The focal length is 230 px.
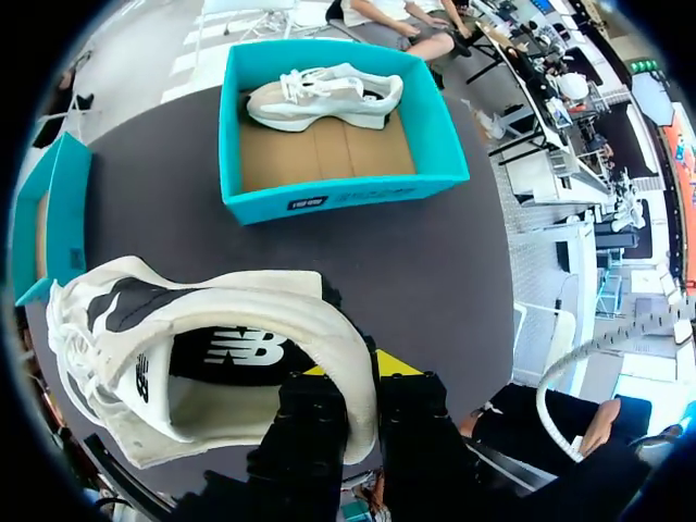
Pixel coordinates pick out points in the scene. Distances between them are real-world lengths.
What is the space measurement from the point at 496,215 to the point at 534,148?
63.52 inches

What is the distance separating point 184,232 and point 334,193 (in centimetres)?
26.9

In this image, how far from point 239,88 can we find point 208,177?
201mm

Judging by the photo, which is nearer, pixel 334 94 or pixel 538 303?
pixel 334 94

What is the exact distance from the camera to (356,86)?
303 mm

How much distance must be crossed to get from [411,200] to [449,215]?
0.359 feet

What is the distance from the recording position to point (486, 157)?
568mm

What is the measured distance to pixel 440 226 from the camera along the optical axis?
488mm

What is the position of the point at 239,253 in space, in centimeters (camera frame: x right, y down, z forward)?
(-20.5, -2.2, 33.8)

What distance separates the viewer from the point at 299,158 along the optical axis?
36.7 centimetres

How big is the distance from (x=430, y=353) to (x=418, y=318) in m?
0.098

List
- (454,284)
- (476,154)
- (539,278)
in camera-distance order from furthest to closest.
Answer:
1. (539,278)
2. (476,154)
3. (454,284)

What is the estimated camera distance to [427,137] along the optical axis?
1.291ft

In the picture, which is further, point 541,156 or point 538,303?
point 538,303

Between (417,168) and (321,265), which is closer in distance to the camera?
(321,265)

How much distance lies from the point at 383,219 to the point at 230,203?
0.945ft

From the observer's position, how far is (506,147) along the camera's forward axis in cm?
131.5

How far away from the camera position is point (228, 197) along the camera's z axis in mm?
210

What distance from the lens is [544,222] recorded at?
2127 mm

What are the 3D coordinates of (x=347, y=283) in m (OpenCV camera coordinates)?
(-0.029, 0.028, 0.409)

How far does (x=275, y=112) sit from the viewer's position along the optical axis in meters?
0.295

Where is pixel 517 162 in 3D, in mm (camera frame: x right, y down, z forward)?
(1464, -1003, 1659)

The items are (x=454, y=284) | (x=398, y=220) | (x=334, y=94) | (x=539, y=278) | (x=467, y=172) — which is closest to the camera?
(x=334, y=94)
